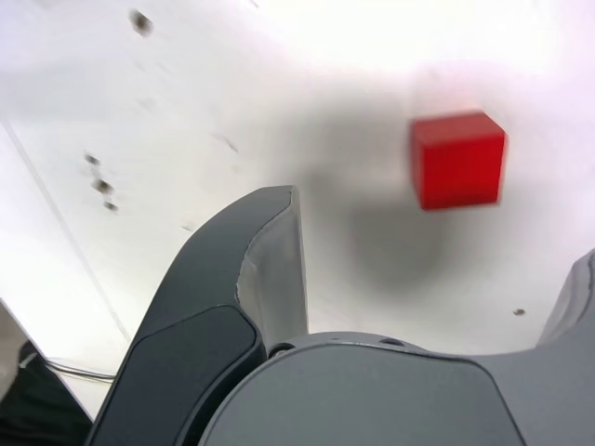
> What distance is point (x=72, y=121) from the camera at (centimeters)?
23.6 cm.
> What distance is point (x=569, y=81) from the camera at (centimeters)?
19.3 cm.
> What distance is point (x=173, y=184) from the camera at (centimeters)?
25.4 cm.
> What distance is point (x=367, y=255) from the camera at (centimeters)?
27.0 cm.
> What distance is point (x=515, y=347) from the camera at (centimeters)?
30.6 cm.
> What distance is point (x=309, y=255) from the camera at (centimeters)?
27.6 cm.
